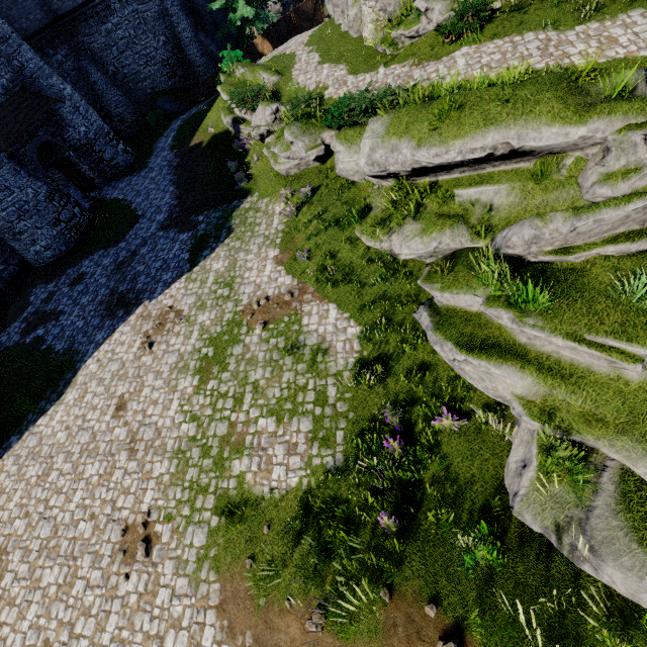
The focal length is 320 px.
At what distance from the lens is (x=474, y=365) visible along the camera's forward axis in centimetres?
691

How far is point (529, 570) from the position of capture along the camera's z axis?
5414mm

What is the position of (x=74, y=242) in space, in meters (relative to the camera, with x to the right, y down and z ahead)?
(-16.13, -5.27, 20.94)

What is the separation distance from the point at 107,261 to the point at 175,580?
16.7m

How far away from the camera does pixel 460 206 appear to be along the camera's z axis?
9.68 m

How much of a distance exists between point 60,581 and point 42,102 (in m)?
26.3

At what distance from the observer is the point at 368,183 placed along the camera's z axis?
41.8 feet

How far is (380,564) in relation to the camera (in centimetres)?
650

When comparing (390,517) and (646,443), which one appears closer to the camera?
(646,443)

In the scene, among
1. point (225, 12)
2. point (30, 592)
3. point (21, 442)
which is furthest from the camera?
point (225, 12)

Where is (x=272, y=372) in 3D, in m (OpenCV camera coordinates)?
(-1.66, 1.59, 10.50)

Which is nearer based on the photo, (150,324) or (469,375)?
(469,375)

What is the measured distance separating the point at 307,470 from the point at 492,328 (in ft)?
18.9

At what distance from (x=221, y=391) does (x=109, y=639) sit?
637 centimetres

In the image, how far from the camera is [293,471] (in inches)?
338

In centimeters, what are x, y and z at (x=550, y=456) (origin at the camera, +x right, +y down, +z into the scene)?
(399, 234, 568)

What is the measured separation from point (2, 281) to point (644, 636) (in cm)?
3017

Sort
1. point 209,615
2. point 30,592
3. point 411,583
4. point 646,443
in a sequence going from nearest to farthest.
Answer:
point 646,443 < point 411,583 < point 209,615 < point 30,592

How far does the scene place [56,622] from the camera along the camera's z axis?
27.6 ft

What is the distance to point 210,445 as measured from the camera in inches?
385

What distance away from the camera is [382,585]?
627 cm

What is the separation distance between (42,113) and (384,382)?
26715 millimetres

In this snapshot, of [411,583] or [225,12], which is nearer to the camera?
[411,583]
